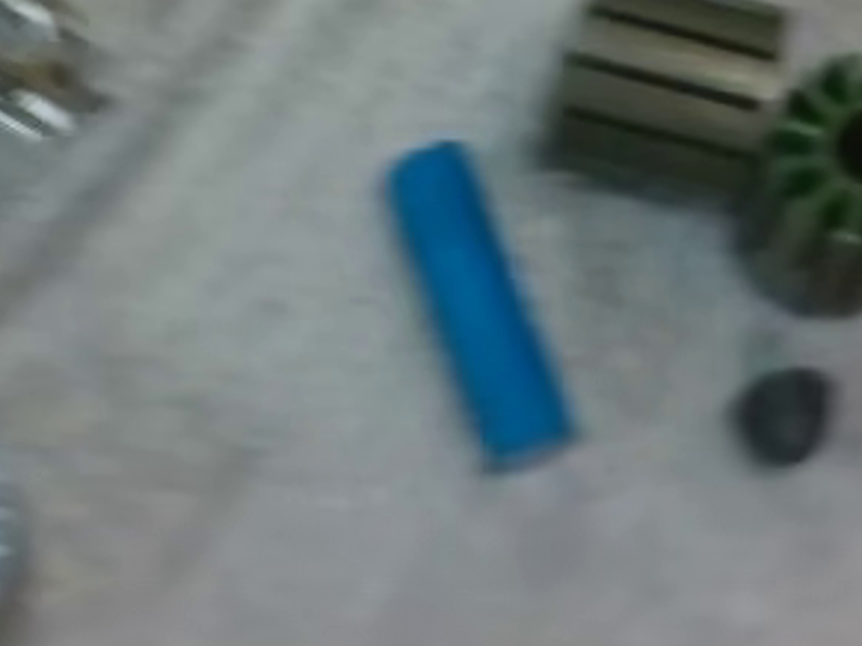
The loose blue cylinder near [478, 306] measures 0.02 metres across.
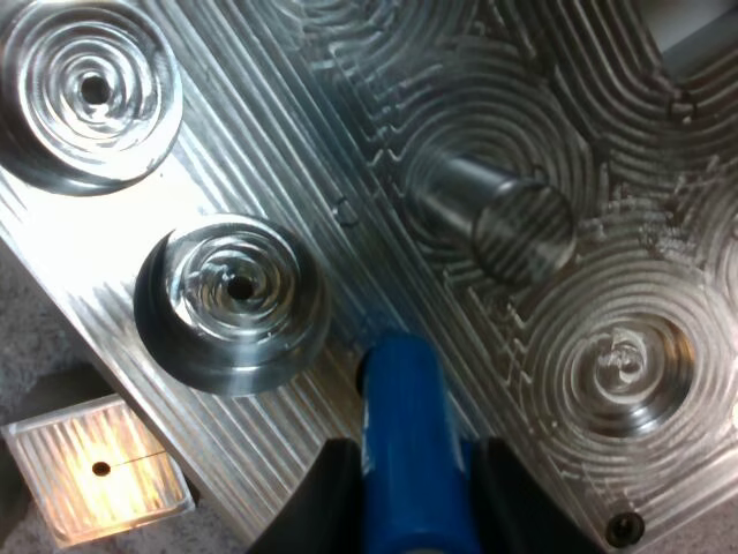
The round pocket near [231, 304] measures 0.04 metres across.
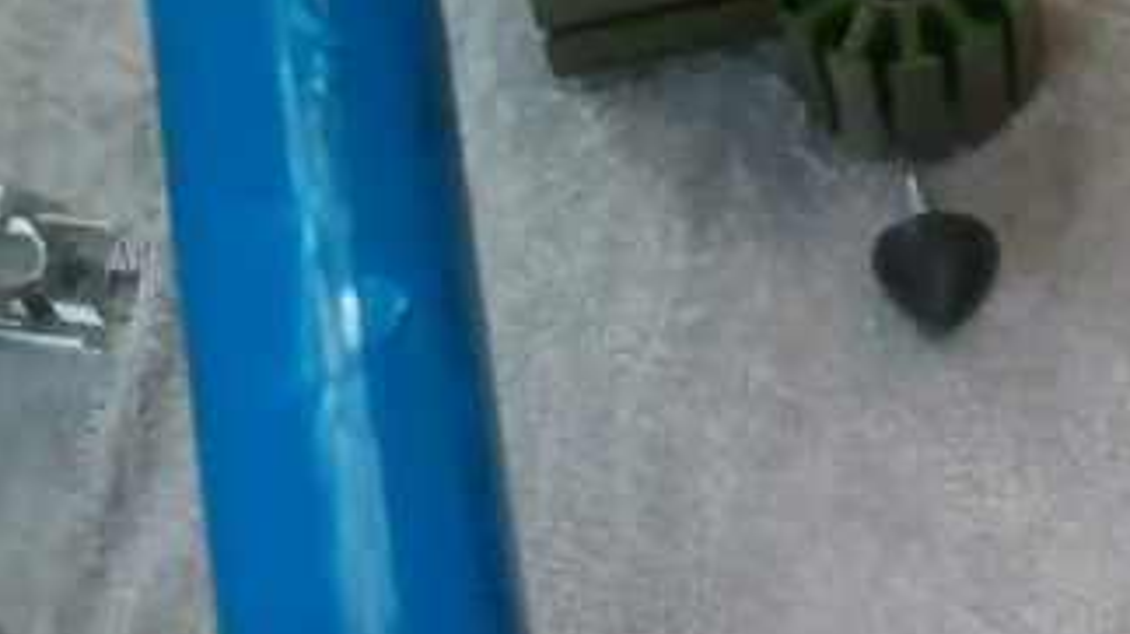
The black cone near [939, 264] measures 0.02 metres across.
